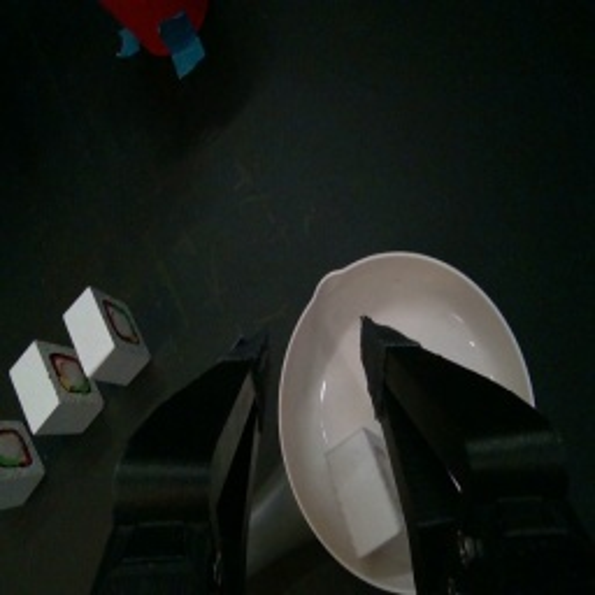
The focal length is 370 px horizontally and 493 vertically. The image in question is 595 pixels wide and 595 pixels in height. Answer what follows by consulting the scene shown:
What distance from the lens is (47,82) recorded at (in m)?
0.314

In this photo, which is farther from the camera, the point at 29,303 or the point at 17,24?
the point at 17,24

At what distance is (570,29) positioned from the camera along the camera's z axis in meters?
0.223

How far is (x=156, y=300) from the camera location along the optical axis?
0.242 meters

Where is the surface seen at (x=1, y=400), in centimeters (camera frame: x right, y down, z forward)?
(-20.7, 5.5, 25.1)

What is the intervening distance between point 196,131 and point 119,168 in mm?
64

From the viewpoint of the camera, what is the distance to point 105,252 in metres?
0.260

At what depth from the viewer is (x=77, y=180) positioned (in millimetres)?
281

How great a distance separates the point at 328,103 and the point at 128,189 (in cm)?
15.3

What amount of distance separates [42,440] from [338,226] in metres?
0.219

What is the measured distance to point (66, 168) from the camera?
0.287m

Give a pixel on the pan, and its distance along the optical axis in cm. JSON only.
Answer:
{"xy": [414, 303], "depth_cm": 19.4}

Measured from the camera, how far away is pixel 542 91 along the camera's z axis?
0.713 feet

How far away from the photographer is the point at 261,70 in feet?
0.872

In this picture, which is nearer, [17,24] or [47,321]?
[47,321]

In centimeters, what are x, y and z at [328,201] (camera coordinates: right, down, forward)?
(1.9, -4.5, 23.1)

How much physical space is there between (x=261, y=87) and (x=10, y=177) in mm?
217
